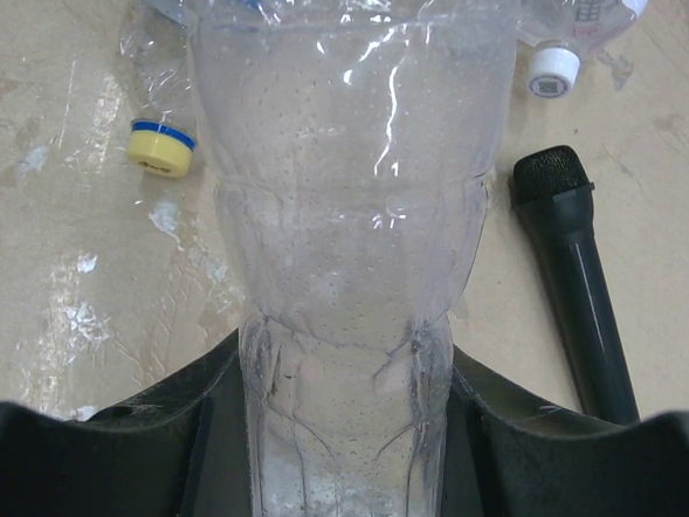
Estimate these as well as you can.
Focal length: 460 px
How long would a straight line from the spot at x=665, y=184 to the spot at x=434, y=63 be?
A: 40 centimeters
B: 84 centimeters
A
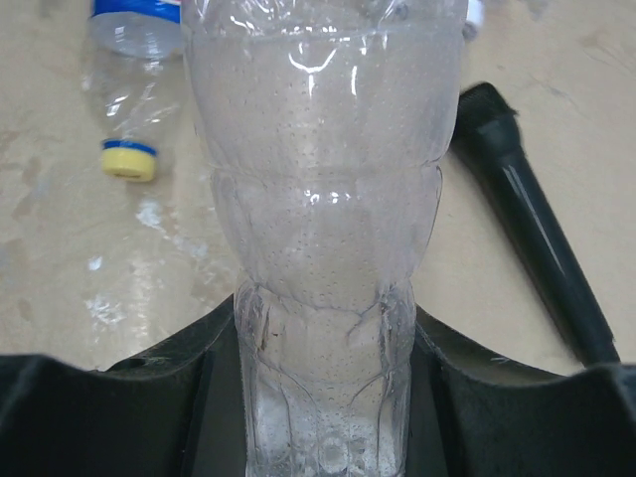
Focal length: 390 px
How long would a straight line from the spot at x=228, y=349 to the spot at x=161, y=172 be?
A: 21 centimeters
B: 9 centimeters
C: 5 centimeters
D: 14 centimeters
A
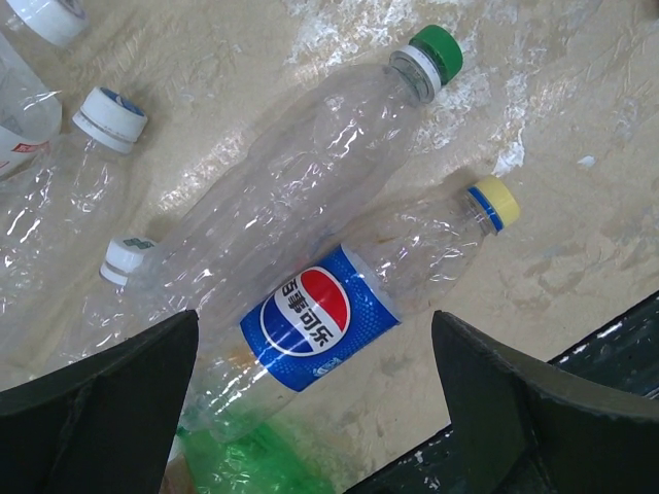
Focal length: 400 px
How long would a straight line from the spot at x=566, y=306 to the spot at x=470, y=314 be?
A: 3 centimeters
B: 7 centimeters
B
